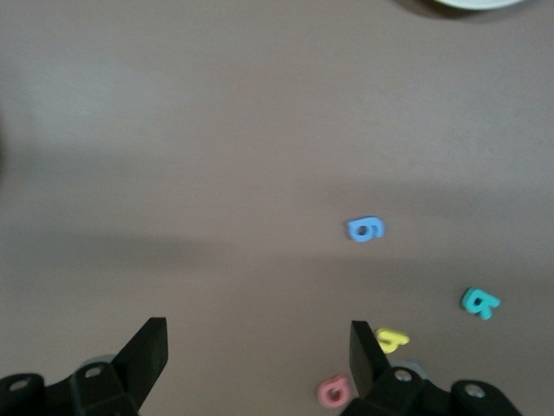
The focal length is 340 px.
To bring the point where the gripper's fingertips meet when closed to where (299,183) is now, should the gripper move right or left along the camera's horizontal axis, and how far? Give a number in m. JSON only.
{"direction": "right", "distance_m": 0.030}

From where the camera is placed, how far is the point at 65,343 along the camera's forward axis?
1.164 ft

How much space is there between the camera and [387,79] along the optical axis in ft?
1.034

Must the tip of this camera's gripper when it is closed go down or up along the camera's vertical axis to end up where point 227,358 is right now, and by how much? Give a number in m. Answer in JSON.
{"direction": "down", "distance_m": 0.099}

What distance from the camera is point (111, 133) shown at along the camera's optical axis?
31.4cm

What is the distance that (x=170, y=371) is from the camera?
1.203ft

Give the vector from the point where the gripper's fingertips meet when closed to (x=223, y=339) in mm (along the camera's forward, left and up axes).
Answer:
(198, 50, -76)

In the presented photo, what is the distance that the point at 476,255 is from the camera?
355 millimetres

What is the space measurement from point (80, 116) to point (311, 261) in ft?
0.860

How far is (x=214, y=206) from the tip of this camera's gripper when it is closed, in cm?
18.9

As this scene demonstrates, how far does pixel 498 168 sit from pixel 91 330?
1.491 feet

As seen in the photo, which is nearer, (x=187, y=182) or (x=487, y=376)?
(x=187, y=182)

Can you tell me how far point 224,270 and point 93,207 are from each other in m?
0.142

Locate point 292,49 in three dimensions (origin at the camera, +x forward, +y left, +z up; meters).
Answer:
(0.306, -0.011, 0.148)

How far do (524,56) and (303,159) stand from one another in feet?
0.757

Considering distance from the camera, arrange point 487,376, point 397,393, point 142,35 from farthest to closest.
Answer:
point 487,376 → point 142,35 → point 397,393

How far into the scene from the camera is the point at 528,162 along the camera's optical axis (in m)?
0.338

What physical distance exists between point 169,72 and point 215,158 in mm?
87

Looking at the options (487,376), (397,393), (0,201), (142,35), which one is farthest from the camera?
(487,376)

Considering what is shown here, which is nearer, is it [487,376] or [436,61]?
[436,61]

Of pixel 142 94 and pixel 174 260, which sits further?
pixel 174 260

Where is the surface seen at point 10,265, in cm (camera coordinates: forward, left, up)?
(33.5, 27.1, -5.4)

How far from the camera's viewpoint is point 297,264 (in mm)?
348

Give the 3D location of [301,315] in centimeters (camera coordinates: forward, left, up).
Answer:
(36.0, -2.4, -11.2)

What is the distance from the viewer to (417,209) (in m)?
0.342

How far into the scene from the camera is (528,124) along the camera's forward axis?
33.0cm

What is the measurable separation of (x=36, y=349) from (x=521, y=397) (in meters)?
0.550
